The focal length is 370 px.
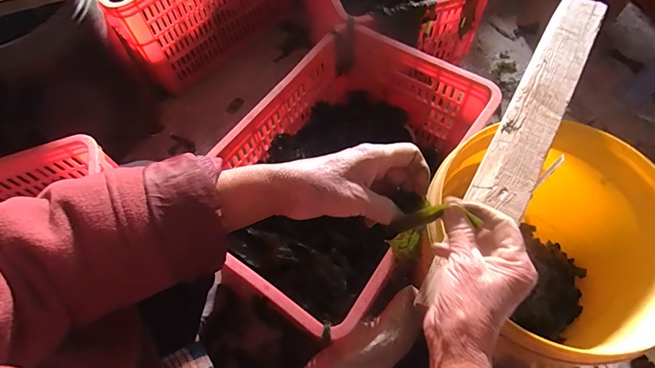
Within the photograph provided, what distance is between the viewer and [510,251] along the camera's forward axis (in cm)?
29.7

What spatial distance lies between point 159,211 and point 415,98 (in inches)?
25.53

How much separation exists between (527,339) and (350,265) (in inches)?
12.10

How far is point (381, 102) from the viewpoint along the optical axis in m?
0.811

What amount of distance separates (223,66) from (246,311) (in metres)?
0.756

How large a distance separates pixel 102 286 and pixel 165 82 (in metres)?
0.881

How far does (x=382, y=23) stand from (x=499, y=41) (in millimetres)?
582

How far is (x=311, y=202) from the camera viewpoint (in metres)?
0.312

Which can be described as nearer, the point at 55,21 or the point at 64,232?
the point at 64,232

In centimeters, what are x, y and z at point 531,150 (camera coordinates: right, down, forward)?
(24.8, -4.0, 44.9)

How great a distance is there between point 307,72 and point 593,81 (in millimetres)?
828

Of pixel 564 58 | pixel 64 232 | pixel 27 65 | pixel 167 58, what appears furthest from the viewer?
pixel 167 58

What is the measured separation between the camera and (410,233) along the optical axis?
42.4cm

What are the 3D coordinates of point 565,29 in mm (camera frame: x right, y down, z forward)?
(347, -226, 538)

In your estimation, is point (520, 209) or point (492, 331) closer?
point (492, 331)

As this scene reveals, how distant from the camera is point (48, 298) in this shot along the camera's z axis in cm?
26.9

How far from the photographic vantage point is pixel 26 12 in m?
0.705

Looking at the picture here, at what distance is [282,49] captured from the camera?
1.131 m

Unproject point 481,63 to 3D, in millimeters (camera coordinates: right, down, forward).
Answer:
(459, -359, 1102)

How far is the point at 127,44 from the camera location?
3.031 feet

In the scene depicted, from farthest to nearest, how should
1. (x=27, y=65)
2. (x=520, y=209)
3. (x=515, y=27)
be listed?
(x=515, y=27)
(x=27, y=65)
(x=520, y=209)

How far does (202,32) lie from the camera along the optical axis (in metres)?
1.037
